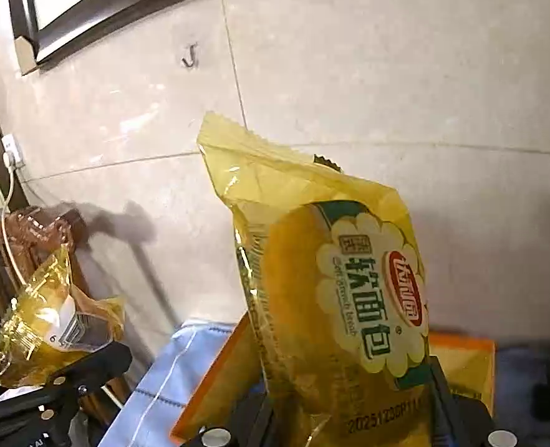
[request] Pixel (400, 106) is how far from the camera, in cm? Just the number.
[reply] 35.5
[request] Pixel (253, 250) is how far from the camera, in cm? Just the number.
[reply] 9.4
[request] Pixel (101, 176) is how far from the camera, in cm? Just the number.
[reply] 62.0
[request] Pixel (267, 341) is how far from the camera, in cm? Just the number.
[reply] 9.1
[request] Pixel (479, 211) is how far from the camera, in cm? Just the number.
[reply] 36.8
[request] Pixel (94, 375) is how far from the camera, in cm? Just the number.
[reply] 17.4
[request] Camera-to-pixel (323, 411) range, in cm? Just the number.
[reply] 8.7
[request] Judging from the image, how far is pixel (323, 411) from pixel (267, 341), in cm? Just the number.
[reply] 2.3
